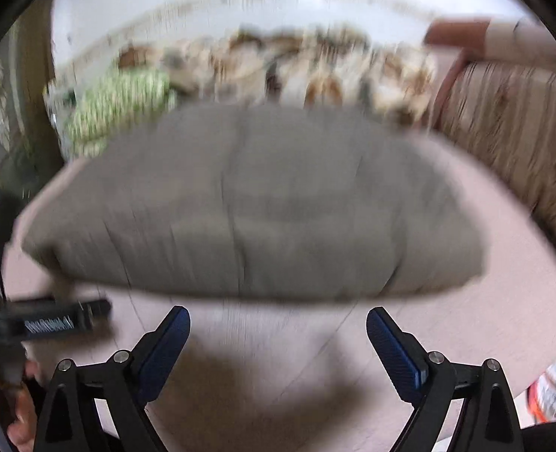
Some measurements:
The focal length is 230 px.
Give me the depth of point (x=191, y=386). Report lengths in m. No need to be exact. Roughly 0.12 m
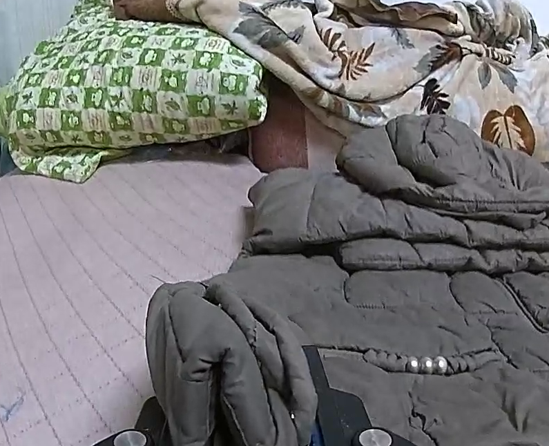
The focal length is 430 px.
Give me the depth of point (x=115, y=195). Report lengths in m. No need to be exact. Roughly 0.63 m
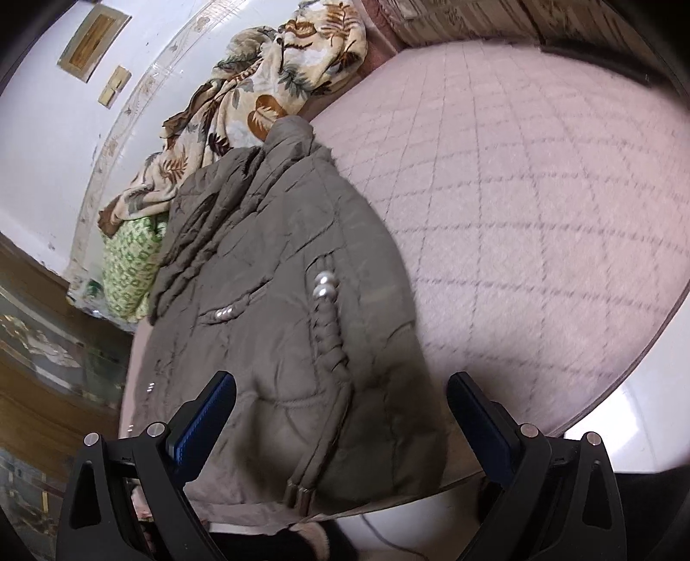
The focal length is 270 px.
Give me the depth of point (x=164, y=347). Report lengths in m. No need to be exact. Roughly 0.32 m
